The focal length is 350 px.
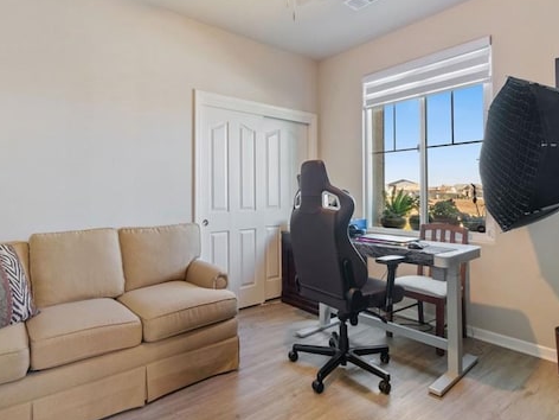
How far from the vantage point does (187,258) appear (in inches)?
107

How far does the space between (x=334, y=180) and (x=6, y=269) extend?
10.4ft

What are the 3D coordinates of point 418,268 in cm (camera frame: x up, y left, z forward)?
(-51, -120, 312)

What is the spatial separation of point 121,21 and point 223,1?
84cm

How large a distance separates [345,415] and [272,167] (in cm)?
251

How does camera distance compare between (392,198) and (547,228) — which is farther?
(392,198)

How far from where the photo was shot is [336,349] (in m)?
2.38

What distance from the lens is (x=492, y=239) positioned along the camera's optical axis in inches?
112

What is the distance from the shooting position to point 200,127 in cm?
313

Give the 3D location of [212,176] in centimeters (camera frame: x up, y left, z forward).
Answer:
(33, 65, 328)

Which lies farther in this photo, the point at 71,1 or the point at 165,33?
the point at 165,33

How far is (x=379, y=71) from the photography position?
3.52 metres

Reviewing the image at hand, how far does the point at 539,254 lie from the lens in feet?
8.57

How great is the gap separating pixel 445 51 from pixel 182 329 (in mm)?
3035

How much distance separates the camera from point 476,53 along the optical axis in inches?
114

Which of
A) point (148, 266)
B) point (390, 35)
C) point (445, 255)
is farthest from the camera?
point (390, 35)

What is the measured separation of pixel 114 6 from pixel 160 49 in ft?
1.47

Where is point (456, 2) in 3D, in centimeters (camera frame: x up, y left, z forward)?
(171, -145, 292)

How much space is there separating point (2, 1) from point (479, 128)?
3640 mm

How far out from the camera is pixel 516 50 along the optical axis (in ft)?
8.75

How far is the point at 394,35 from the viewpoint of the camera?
3.39 metres

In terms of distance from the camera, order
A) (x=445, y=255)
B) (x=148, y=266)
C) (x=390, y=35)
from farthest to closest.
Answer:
1. (x=390, y=35)
2. (x=148, y=266)
3. (x=445, y=255)

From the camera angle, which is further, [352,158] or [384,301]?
[352,158]
